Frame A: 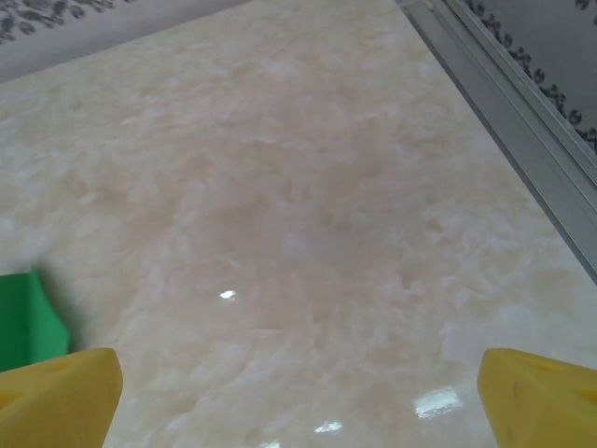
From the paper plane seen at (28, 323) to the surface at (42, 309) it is 0.017 meters.
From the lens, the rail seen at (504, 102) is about 0.338 meters away.
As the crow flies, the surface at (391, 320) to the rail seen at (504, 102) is 0.235 meters.
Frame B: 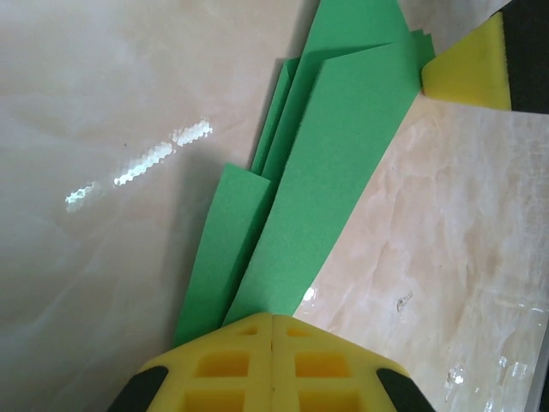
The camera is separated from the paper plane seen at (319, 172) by 0.106 meters.
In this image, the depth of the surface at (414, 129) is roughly 0.153 meters.
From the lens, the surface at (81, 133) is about 0.067 meters away.
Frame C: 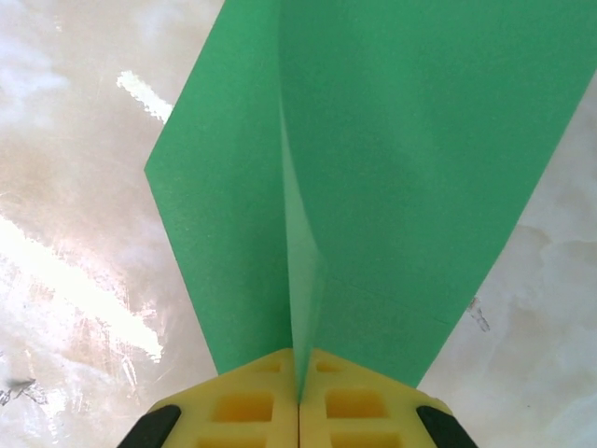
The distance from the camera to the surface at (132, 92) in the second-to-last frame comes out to 0.073 meters.
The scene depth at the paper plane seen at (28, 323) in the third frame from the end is 0.286 meters.
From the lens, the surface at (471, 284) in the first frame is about 0.262 meters away.
